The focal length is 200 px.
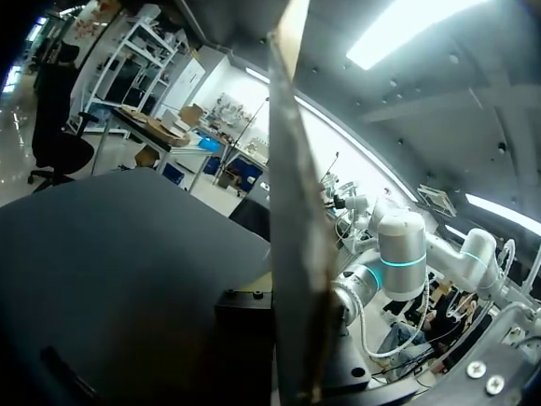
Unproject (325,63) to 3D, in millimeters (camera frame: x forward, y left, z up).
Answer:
(3117, -1086, 2844)

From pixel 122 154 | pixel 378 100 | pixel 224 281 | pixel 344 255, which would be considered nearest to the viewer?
pixel 224 281

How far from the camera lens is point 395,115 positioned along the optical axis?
275.9cm

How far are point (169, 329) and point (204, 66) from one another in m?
4.682

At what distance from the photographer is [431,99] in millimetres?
1677

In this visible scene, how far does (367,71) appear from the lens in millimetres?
2582

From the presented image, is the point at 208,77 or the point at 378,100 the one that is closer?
the point at 378,100

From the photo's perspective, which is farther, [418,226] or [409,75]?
[409,75]

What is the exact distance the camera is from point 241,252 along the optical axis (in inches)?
22.23

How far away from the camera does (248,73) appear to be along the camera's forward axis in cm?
414.6

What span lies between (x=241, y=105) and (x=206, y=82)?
1.053 meters

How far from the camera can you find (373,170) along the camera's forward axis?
495.9 cm

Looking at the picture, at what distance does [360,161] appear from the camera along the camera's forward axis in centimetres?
489.3

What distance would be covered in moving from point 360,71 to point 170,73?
345.5 cm

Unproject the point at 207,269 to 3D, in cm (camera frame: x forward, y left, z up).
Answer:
(41.3, 14.4, -15.0)

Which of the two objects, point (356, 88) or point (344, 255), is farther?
point (356, 88)

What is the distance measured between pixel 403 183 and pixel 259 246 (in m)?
5.507

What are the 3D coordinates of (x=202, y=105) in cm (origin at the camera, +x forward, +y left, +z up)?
(421.0, 168.6, 238.2)

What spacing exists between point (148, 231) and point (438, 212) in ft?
20.535

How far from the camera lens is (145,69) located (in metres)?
2.217

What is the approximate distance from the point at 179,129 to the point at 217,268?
3.948 feet

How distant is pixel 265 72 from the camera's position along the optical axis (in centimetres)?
366.7

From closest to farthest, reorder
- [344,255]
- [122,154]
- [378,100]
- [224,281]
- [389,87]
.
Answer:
[224,281], [344,255], [122,154], [389,87], [378,100]
